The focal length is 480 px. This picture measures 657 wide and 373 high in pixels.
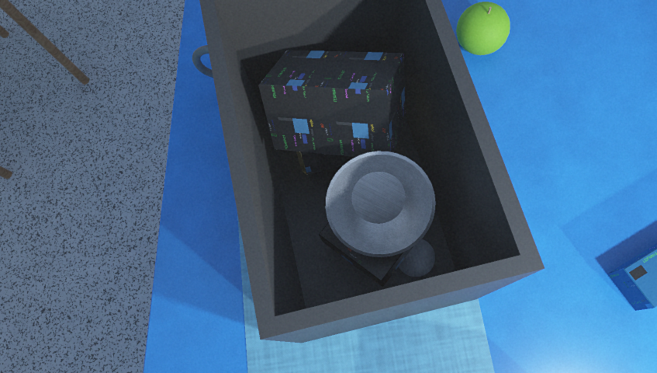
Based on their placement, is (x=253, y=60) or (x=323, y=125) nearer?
(x=323, y=125)

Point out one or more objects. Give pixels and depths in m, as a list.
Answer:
- ball (419, 259): 0.510 m
- bowl (380, 203): 0.484 m
- box (335, 102): 0.439 m

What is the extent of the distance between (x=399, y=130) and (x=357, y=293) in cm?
19.0

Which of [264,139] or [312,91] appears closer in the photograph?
[312,91]

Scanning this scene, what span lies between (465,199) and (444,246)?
133 millimetres

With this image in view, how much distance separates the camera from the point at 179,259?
0.577 metres

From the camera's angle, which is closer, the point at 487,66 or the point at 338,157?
the point at 338,157

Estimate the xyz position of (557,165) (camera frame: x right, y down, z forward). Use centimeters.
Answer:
(27.5, -2.5, 57.8)

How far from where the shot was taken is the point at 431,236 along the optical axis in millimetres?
559

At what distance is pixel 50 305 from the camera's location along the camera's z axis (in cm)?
136.1

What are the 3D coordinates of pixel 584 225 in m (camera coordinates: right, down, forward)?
(0.294, 0.045, 0.553)

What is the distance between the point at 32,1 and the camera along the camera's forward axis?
1717mm

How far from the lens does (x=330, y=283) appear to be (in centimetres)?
55.1

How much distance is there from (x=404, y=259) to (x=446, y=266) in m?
0.062

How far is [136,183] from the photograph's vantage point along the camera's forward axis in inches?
57.43

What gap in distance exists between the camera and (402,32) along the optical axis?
0.516m

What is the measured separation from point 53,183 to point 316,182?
4.000ft

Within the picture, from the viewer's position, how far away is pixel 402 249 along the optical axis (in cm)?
46.3
